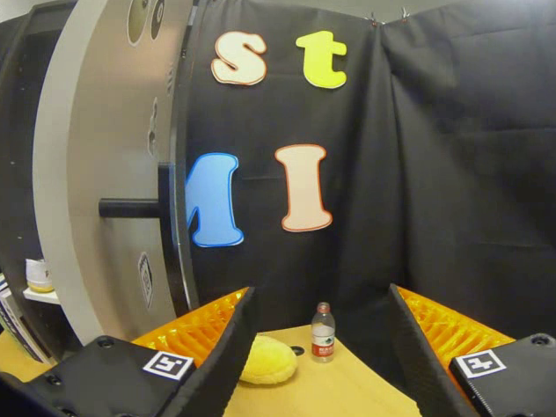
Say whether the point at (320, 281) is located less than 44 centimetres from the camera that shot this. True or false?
false
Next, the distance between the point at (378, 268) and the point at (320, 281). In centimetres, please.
21.8 centimetres
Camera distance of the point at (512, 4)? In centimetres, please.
45.1 centimetres
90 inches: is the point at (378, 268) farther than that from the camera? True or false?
false
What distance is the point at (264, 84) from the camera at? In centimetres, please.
91.4 centimetres
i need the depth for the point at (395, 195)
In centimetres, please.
95.2 centimetres
